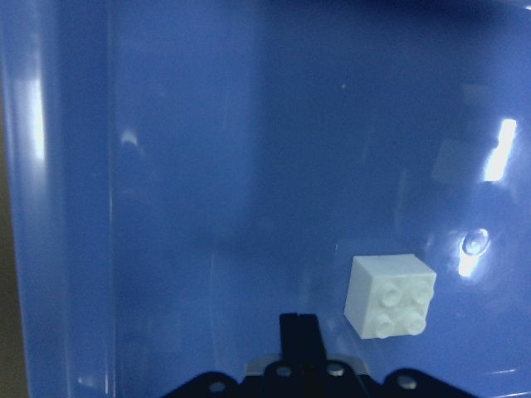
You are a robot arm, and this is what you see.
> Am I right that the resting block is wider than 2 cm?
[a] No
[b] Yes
b
